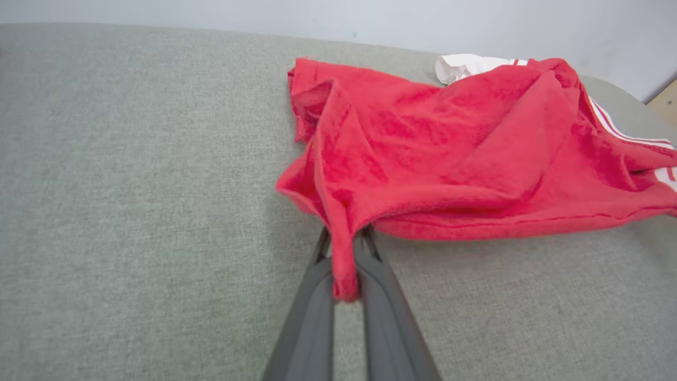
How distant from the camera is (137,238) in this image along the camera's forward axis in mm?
131

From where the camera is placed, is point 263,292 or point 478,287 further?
point 478,287

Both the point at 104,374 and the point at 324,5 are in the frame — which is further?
the point at 324,5

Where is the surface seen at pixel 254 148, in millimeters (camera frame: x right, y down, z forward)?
(-53, -27, 174)

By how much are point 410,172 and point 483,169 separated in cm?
4.2

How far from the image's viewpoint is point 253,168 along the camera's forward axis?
0.539ft

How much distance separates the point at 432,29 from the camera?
603mm

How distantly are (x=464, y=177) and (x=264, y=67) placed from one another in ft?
0.61

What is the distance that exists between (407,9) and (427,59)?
1.042 ft

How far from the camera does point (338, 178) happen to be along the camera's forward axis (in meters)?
0.15

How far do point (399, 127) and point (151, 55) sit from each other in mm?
214

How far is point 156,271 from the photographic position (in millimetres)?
125

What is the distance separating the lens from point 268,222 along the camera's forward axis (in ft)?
0.48

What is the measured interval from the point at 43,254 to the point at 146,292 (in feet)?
0.17

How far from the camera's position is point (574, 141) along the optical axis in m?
0.24

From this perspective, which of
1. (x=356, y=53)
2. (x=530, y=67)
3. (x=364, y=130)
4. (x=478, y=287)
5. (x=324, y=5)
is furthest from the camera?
(x=324, y=5)

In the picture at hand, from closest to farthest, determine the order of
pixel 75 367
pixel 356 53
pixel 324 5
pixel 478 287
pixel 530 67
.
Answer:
pixel 75 367 → pixel 478 287 → pixel 530 67 → pixel 356 53 → pixel 324 5

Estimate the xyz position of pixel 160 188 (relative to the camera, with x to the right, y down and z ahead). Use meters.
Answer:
(-0.095, -0.001, 0.147)

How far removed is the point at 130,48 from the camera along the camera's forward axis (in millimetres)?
226

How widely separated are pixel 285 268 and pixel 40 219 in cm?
12.1

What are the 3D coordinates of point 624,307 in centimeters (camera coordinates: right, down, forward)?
(18.2, 7.6, 16.9)

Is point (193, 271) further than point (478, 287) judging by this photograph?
No

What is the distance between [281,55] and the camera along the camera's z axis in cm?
26.0
